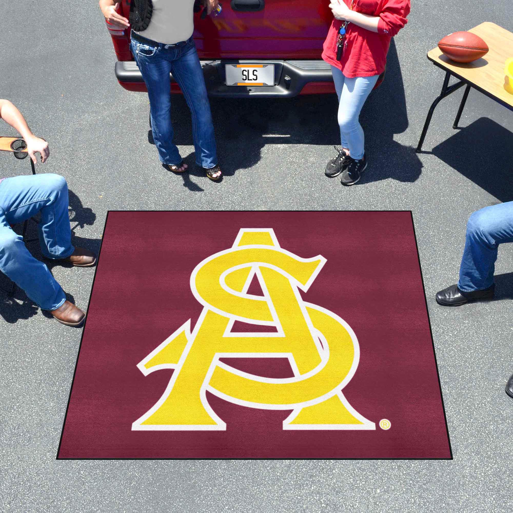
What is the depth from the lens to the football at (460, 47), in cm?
350.4
